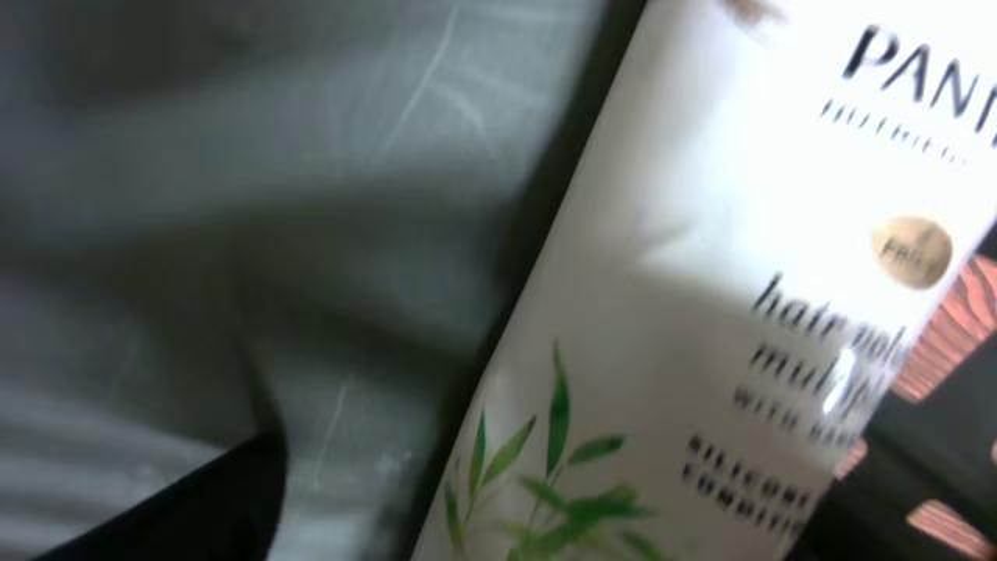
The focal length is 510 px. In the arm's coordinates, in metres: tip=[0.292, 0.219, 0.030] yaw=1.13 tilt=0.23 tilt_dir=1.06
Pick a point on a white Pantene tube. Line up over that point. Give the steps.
White Pantene tube: pixel (776, 215)
Where the gripper would land: (495, 461)
Error right in the image ≈ 0.027 m
Error up in the image ≈ 0.055 m
Image right, in the arm's axes = (cos(yaw), sin(yaw)) = (cos(1.13), sin(1.13)) = (0.427, 0.904)
Image up, in the arm's axes = (-sin(yaw), cos(yaw)) = (-0.904, 0.427)
Move = error right * image right + error up * image up = 0.027 * (0.427, 0.904) + 0.055 * (-0.904, 0.427) = (-0.038, 0.048) m
New position = tip + move = (0.292, 0.219) + (-0.038, 0.048) = (0.254, 0.267) m
Length of the move = sqrt((-0.038)^2 + 0.048^2) = 0.061 m
Lined up before the move (within 0.02 m)? 0.061 >= 0.02, so no
